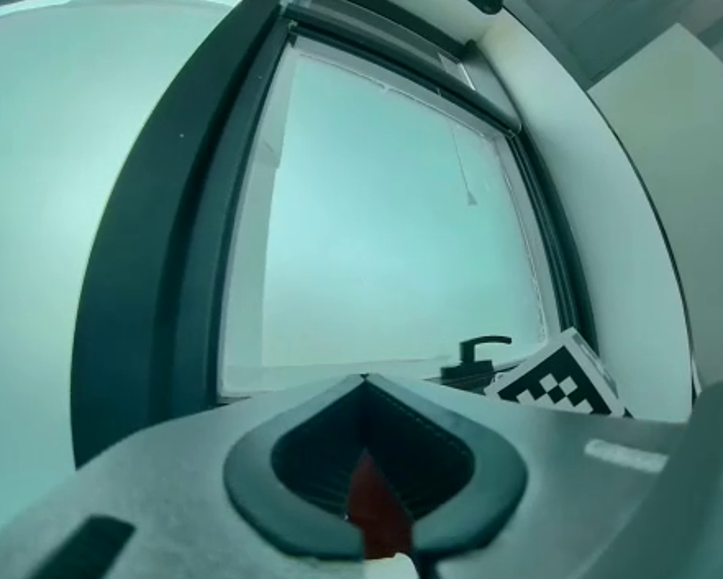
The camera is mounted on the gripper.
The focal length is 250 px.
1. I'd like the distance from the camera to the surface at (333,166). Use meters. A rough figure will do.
0.42
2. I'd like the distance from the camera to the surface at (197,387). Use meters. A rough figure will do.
0.20
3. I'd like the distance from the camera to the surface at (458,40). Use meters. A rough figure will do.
0.86
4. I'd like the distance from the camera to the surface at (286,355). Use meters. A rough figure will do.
0.32
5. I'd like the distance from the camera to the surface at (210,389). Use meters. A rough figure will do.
0.23
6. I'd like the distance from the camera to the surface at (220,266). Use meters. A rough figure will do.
0.25
